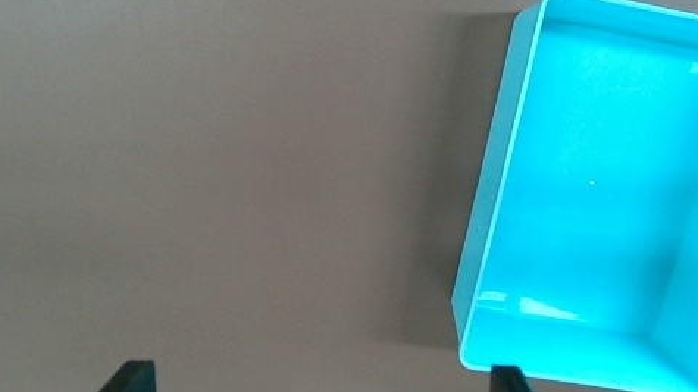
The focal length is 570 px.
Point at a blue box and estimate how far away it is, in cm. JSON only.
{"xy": [653, 126], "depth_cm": 54.9}
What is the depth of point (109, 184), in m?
0.55
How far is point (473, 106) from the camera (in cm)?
54.3
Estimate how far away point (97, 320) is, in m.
0.58
